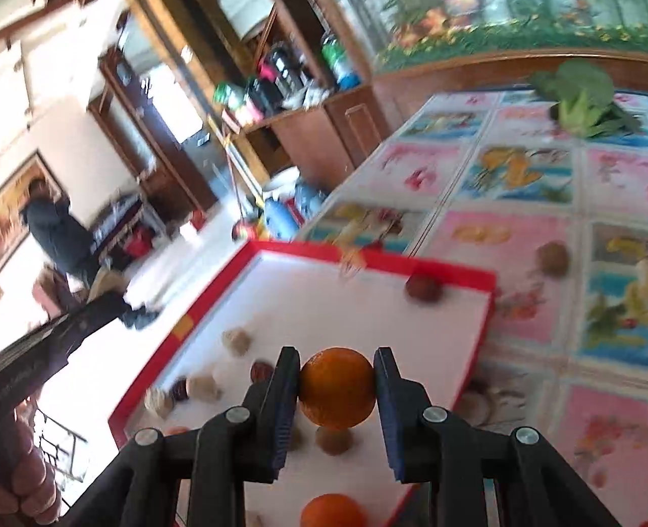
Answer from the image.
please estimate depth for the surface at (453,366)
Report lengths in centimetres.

17.1

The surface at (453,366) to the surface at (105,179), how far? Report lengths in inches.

197.2

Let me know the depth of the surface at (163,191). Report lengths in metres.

3.637

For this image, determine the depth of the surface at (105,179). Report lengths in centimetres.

366.6

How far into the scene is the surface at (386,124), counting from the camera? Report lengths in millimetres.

1391

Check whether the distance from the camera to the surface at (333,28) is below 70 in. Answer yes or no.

yes

